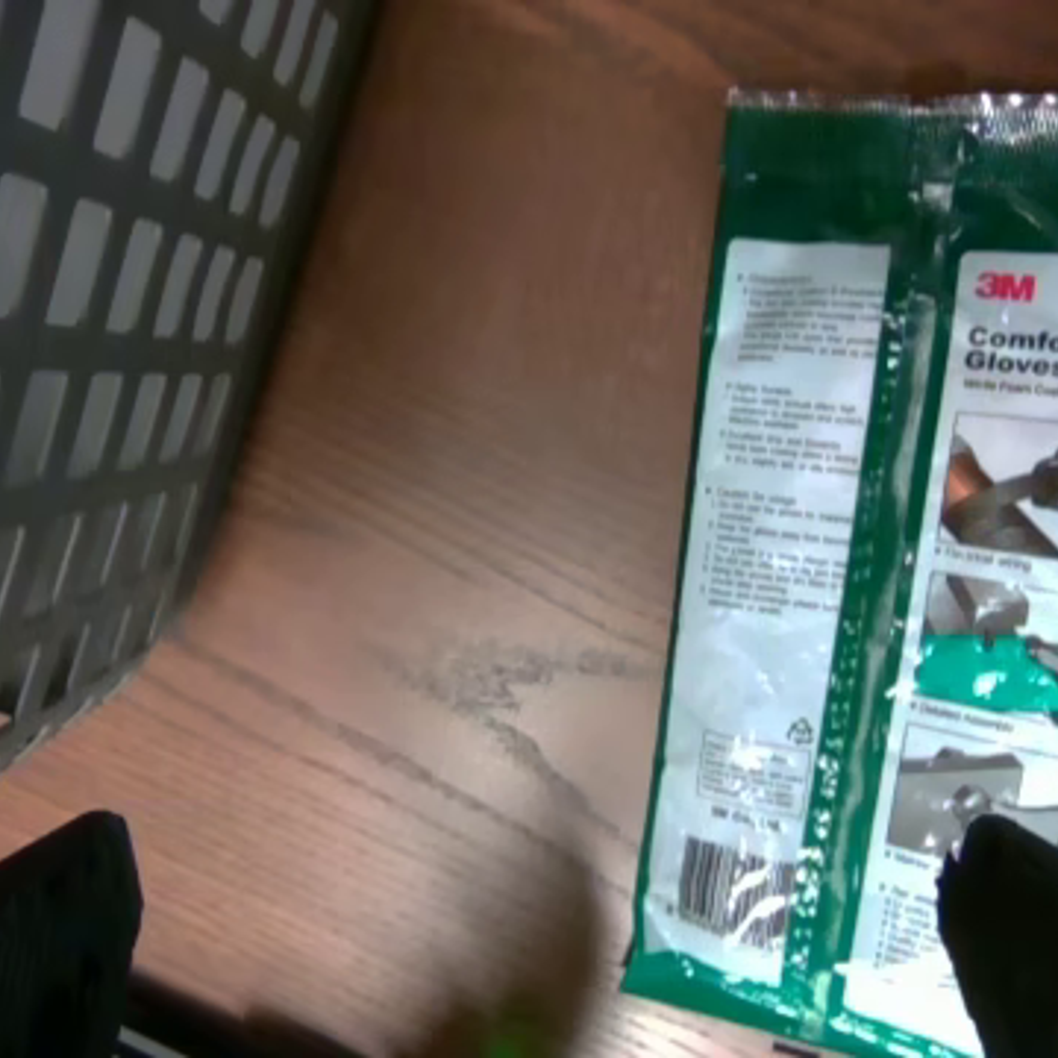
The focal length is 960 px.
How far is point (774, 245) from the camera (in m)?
0.297
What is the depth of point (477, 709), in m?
0.342
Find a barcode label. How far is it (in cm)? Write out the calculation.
Location: (733, 891)
Edges: (680, 880), (785, 909)
Apparent size = √((785 - 680)² + (909 - 880)²) = 109 px
Actual size ≈ 3.5 cm
Depth = focal length × actual size / apparent size = 960 × 3.5 / 109 = 30.8 cm
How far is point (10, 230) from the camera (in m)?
0.174
